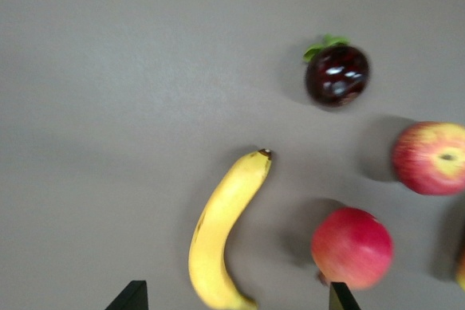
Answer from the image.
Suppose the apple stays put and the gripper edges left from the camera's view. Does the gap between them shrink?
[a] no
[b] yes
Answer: [a] no
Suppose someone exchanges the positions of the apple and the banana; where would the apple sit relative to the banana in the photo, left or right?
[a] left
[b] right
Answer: [a] left
